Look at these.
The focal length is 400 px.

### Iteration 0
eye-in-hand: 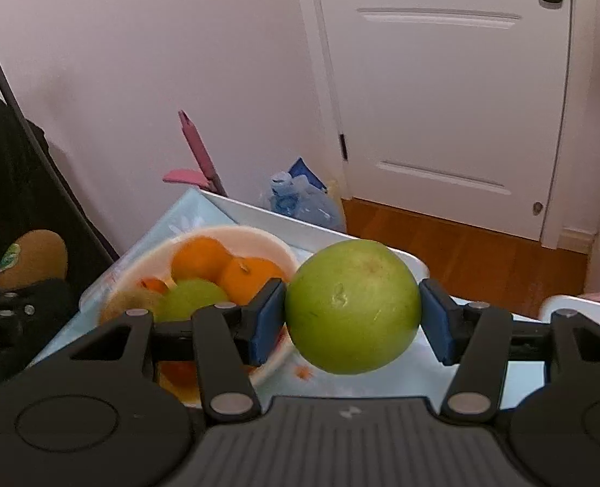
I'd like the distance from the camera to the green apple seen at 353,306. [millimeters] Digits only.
122
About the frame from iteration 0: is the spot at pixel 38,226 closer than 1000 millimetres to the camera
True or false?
True

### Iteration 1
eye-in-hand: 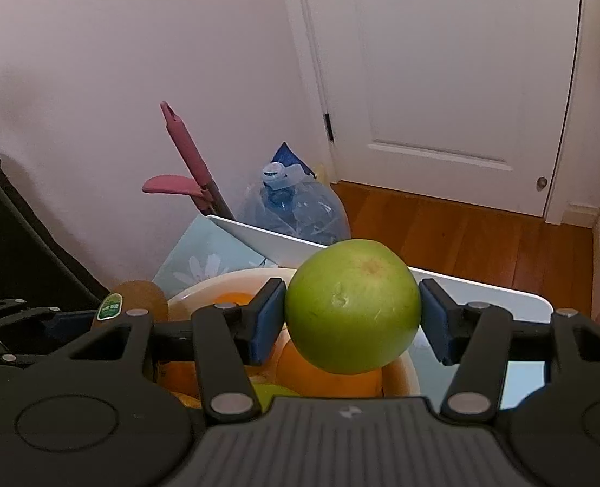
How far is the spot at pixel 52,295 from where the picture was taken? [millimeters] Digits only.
508
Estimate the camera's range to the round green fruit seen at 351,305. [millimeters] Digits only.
122
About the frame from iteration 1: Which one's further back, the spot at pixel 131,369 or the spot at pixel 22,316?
spot at pixel 22,316
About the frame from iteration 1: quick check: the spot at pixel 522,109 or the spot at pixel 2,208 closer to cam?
spot at pixel 2,208
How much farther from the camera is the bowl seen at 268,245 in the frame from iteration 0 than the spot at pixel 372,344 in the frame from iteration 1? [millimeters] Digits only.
264
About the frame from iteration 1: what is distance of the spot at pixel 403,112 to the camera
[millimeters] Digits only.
1180
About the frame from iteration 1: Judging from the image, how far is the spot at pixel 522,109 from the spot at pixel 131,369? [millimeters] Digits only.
1174
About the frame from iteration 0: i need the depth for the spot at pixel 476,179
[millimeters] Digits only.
1253
